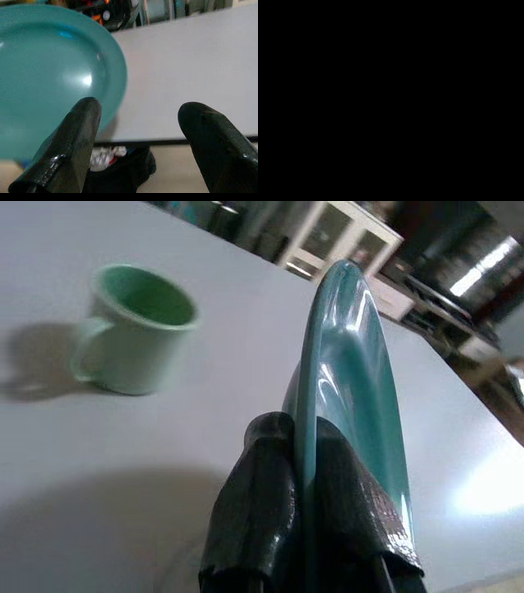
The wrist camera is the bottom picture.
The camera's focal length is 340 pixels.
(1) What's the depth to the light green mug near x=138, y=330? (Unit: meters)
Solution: Around 0.24 m
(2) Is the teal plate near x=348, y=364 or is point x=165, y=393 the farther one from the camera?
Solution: Point x=165, y=393
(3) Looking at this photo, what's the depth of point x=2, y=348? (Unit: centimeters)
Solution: Around 24 cm
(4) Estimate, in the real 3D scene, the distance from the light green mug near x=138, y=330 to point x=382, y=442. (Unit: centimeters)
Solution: Around 19 cm
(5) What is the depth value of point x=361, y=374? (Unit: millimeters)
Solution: Around 210 mm
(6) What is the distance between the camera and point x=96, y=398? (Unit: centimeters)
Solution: Around 25 cm
